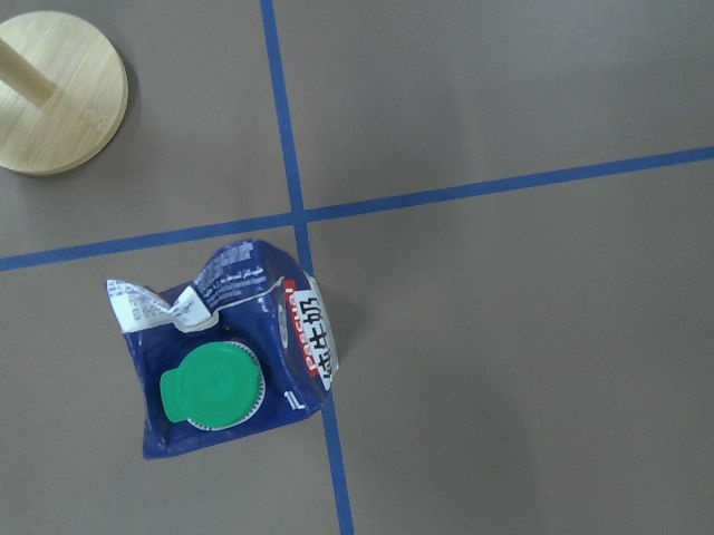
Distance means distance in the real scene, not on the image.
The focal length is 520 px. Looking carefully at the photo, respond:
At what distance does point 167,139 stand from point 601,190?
0.338m

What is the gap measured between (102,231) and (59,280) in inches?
1.89

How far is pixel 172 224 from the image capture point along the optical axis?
1.295ft

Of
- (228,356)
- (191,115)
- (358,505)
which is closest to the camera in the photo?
(228,356)

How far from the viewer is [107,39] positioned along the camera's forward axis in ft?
1.305

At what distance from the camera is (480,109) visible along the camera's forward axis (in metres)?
0.407

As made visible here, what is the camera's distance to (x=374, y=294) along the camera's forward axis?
0.392 metres

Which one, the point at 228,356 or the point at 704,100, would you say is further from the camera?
the point at 704,100

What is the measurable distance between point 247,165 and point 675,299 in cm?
34.3

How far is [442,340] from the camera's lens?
0.389 metres

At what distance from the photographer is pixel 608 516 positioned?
37.8cm

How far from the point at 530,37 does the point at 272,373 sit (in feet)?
1.165

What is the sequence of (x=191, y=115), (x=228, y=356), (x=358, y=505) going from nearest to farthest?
(x=228, y=356)
(x=358, y=505)
(x=191, y=115)

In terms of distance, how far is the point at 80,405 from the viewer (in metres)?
0.381

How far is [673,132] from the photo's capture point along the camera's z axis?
408 mm

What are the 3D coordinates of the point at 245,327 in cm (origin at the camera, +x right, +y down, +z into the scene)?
(-4.3, 2.2, 20.0)

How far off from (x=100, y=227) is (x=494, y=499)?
1.169 ft

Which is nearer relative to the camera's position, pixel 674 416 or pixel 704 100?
pixel 674 416

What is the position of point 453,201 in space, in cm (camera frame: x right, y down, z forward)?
(7.4, -5.4, 40.0)

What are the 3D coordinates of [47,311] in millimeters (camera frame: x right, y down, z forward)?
(-232, 31, 387)

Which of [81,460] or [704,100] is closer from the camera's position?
[81,460]

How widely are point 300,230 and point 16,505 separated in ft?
0.943

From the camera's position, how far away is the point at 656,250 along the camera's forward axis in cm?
39.8
